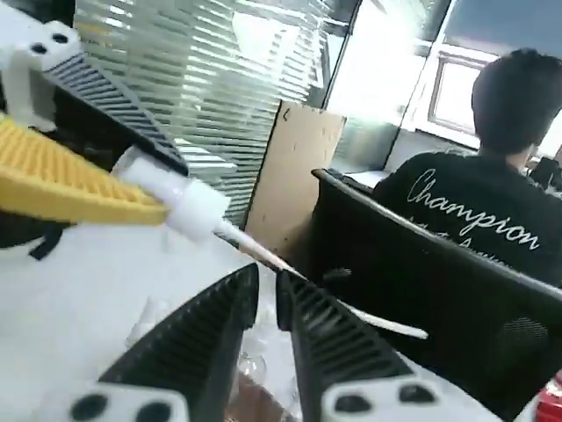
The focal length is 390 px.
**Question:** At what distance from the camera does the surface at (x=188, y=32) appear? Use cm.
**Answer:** 88.1 centimetres.

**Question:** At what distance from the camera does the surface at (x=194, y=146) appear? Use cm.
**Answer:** 101.4 centimetres.

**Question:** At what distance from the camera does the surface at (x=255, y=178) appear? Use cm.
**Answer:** 122.7 centimetres.

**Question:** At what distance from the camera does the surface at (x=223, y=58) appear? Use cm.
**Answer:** 97.7 centimetres.

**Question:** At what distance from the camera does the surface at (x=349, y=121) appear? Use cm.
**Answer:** 156.7 centimetres.

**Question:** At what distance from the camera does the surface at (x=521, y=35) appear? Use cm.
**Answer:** 178.7 centimetres.

